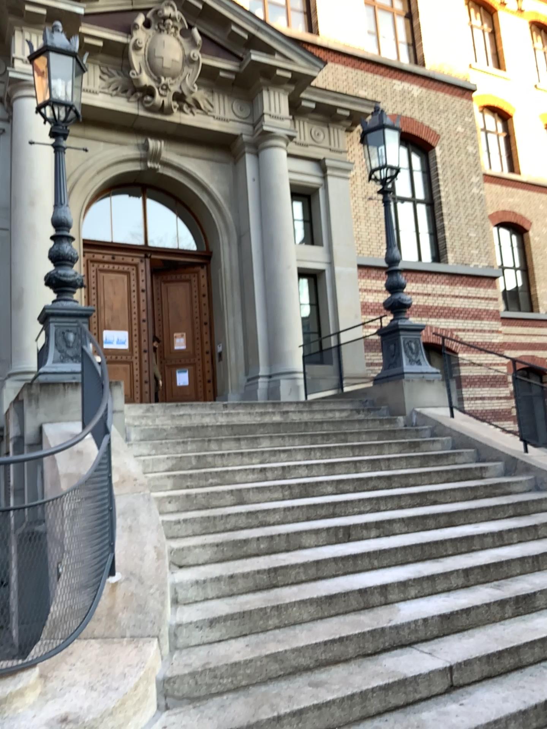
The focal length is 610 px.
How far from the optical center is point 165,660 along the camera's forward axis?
294 centimetres

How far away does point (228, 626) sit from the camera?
333cm

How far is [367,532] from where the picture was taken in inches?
179

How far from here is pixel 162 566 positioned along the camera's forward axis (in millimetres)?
3488

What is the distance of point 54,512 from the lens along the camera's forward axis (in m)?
2.73

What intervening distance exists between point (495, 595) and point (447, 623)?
45cm

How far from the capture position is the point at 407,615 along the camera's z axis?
3535mm

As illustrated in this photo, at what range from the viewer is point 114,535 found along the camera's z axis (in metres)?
3.71

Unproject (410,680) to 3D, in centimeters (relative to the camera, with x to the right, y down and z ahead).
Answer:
(70, 164, 306)

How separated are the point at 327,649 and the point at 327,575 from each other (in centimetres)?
76

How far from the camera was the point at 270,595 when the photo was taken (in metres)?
3.53

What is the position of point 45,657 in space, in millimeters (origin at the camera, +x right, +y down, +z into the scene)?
(-1028, 1366, 2752)

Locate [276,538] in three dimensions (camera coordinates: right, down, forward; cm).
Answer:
(3, 129, 430)

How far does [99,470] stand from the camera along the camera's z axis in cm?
336
